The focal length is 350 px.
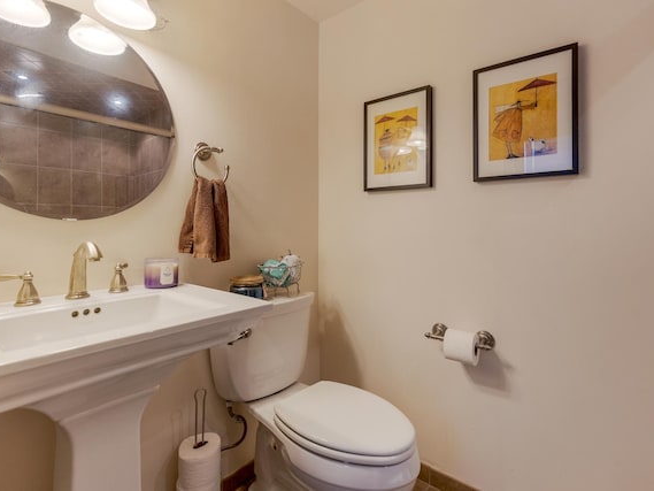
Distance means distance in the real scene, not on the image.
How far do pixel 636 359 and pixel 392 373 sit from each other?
0.87m

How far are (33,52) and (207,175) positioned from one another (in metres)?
0.59

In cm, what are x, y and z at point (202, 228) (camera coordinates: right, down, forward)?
(-44, -6, 120)

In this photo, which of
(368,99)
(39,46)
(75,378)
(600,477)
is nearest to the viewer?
(75,378)

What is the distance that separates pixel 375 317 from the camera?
5.47ft

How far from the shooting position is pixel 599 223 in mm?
1150

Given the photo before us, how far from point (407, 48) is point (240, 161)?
2.90ft

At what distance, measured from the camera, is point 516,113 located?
1261 millimetres

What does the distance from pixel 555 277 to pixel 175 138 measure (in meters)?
1.43

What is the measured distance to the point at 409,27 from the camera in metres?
1.53

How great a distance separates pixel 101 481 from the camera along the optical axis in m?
0.81

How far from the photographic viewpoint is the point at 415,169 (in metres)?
1.51

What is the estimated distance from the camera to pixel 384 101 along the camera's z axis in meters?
1.60

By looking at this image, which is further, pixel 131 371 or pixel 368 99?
pixel 368 99

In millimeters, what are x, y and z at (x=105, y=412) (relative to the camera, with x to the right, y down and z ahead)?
(-508, 381, 783)

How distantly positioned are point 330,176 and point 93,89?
1077 millimetres

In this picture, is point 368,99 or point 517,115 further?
point 368,99

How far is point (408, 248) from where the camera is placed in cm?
155

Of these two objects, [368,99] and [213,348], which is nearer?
[213,348]

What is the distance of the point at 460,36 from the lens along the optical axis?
4.58 feet

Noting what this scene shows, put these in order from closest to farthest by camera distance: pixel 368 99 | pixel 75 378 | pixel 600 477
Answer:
pixel 75 378 → pixel 600 477 → pixel 368 99

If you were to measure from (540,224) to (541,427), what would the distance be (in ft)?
2.35

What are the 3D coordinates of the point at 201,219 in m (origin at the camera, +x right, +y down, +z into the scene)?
(-0.44, -0.09, 1.21)
